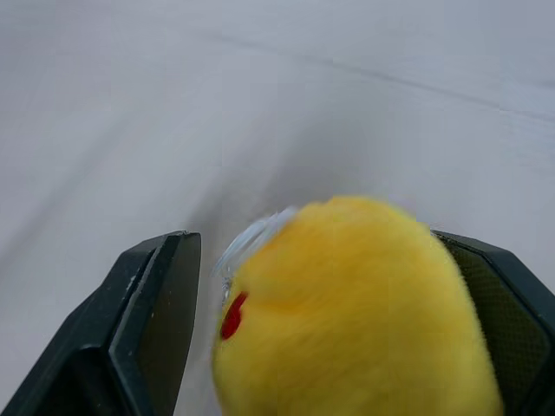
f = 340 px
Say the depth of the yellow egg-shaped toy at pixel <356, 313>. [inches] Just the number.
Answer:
2.4
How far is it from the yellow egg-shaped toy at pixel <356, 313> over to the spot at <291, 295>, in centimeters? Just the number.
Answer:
1.3
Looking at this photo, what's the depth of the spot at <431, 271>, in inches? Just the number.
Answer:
2.6
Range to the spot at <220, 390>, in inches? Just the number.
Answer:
2.7
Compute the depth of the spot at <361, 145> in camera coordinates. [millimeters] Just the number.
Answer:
143
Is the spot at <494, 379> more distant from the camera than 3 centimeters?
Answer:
Yes
